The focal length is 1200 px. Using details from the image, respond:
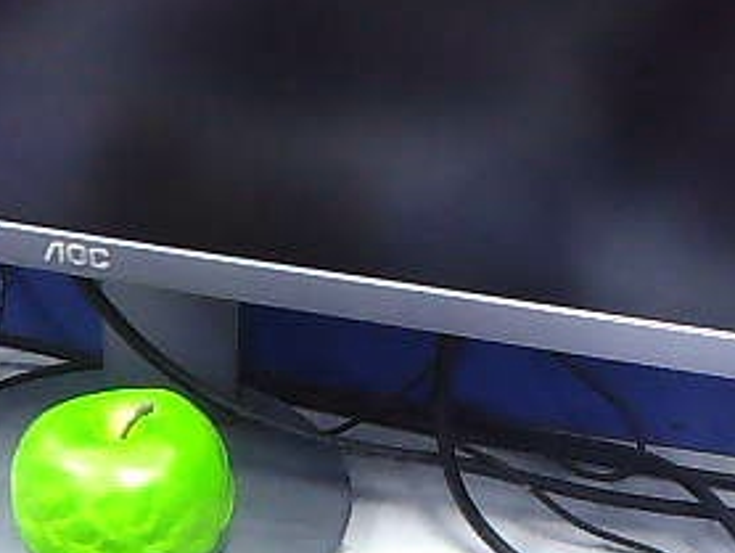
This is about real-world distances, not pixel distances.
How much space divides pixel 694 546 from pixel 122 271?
27.8cm

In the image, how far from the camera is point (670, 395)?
1.908 ft

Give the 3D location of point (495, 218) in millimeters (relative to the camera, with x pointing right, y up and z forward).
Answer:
(42, 19, 394)

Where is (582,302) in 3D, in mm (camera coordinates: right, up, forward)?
(71, -9, 398)

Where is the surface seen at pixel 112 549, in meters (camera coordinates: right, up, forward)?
(-0.088, -0.094, 0.408)

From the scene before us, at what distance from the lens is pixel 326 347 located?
23.48 inches

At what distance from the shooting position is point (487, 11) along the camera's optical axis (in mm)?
369

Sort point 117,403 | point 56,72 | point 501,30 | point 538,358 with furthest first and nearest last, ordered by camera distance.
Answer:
1. point 538,358
2. point 117,403
3. point 56,72
4. point 501,30

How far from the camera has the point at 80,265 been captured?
0.427 metres

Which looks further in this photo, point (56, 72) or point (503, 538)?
point (503, 538)

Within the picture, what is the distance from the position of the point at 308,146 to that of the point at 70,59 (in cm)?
8.3

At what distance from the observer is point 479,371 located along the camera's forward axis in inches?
23.37

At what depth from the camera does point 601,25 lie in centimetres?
36.4

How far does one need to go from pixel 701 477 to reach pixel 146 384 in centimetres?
26.3

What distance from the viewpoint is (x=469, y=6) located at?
37.0 centimetres

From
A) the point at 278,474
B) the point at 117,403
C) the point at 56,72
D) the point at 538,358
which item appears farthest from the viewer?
the point at 538,358

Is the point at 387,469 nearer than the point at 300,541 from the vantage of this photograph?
No

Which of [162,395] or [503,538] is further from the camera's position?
[503,538]

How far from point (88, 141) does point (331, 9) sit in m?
0.097

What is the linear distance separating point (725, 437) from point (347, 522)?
19.8 centimetres

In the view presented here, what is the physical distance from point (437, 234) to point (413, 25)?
67mm

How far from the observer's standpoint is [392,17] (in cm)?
37.6

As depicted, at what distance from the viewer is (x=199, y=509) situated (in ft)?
1.388
